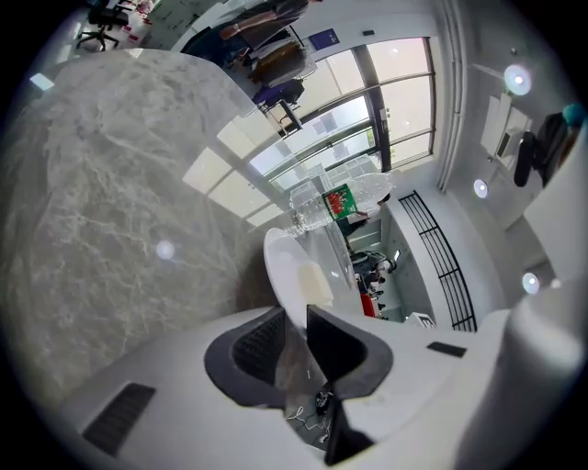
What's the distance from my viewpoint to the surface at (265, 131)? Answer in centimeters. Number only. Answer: 34.5
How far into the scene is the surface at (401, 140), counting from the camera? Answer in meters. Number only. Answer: 3.078
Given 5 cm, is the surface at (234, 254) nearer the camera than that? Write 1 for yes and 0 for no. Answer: 0
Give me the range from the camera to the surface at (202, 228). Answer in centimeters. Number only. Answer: 10.5
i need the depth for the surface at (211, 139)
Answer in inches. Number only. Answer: 5.6
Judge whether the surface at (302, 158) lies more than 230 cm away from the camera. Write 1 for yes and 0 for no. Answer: 1
